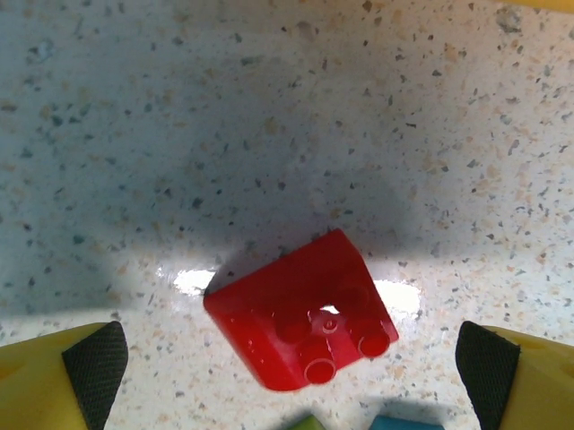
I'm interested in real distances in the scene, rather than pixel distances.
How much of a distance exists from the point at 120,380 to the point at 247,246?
0.049m

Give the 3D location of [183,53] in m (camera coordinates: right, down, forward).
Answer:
(-0.026, -0.040, 0.086)

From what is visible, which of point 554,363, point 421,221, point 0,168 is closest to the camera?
point 554,363

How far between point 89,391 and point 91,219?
43 millimetres

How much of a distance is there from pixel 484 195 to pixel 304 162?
59 mm

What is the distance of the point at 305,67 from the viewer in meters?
0.091

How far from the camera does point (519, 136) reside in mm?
105

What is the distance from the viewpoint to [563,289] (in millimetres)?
126

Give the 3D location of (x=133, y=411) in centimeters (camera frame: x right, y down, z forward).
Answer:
(-5.2, 6.7, 11.7)

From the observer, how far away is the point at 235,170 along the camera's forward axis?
0.317 feet

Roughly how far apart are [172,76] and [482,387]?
0.107 meters

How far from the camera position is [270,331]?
3.81 inches

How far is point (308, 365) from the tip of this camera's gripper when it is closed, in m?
0.009

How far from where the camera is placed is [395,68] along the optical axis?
3.70 inches

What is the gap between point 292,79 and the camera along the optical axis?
0.299ft

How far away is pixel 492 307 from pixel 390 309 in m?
0.039

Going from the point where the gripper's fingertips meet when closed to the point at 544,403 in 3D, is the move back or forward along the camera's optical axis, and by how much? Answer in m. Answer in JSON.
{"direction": "back", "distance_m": 0.030}

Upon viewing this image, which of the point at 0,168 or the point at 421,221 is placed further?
the point at 421,221

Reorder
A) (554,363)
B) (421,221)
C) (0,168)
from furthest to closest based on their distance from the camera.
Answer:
1. (421,221)
2. (0,168)
3. (554,363)

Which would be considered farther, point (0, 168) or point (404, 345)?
point (404, 345)

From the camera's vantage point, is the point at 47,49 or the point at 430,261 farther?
the point at 430,261

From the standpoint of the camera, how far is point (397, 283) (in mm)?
115

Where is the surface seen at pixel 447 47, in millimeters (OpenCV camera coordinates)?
(44, -46, 94)

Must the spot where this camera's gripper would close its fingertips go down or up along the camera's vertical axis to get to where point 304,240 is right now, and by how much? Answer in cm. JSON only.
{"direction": "up", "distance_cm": 2.6}

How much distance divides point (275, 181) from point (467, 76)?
6.1 cm

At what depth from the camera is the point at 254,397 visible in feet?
0.401

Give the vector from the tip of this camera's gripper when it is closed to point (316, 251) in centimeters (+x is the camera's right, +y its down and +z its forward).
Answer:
(0.7, -2.4, 0.9)
